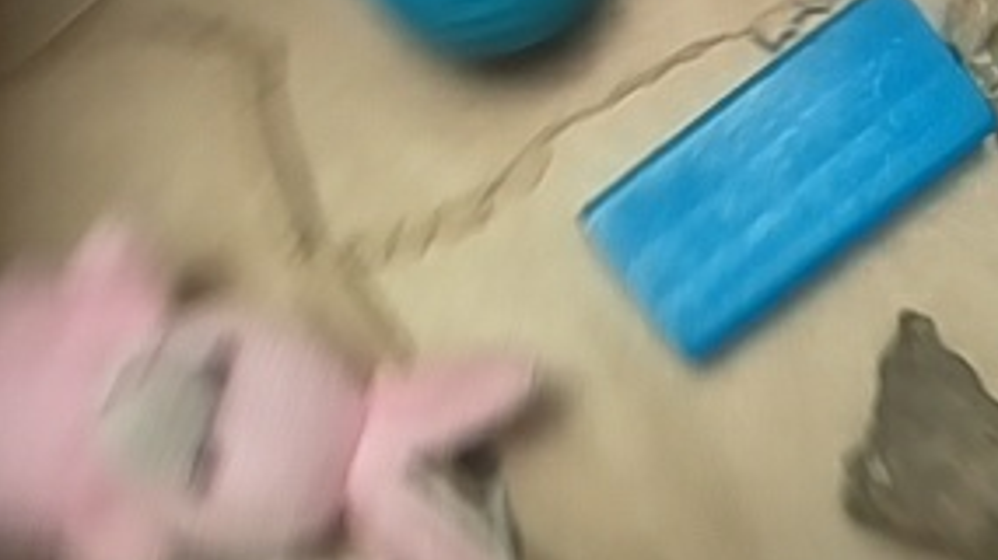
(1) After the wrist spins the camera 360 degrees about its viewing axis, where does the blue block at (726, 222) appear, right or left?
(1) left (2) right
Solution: 2
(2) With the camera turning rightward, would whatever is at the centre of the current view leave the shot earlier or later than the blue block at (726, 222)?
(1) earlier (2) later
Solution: 1
